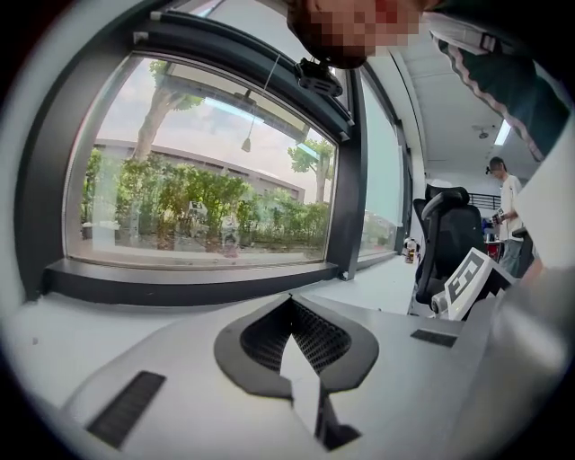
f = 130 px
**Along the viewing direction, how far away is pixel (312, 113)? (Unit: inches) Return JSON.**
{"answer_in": 16.5}

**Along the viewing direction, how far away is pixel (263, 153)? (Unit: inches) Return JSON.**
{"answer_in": 15.0}

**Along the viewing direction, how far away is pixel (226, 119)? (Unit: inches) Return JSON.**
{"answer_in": 11.7}

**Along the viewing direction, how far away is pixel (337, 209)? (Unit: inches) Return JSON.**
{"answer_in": 22.3}

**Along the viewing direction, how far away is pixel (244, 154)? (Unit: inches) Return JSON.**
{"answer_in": 13.7}

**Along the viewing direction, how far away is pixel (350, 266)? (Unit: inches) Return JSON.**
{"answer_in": 19.8}

